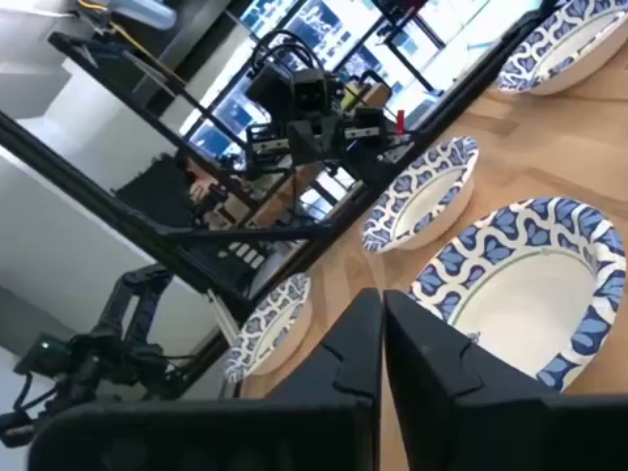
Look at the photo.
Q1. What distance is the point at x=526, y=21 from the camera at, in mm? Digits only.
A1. 659

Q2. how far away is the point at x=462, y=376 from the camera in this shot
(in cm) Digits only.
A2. 6.2

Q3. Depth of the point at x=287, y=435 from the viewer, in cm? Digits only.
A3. 3.5

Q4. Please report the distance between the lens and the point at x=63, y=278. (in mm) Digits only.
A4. 3611

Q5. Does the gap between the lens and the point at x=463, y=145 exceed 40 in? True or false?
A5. false

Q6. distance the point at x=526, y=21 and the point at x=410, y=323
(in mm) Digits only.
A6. 755

